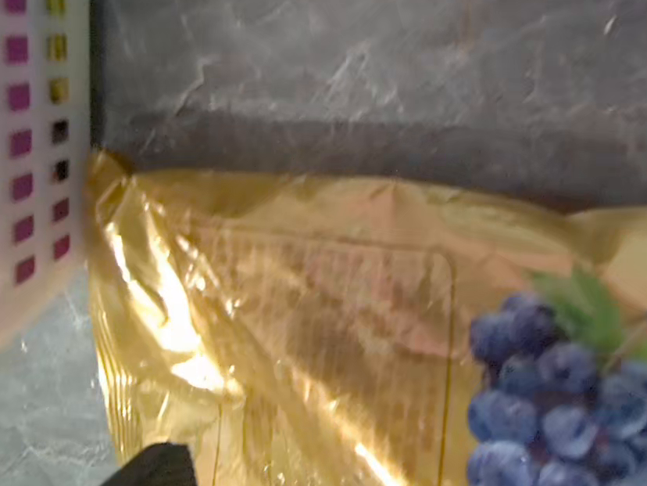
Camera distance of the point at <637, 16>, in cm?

10.5

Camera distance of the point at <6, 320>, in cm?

15.7

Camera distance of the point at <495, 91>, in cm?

12.4

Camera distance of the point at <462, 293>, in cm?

11.5

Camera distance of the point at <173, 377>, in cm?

16.3

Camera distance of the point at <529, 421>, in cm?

10.5

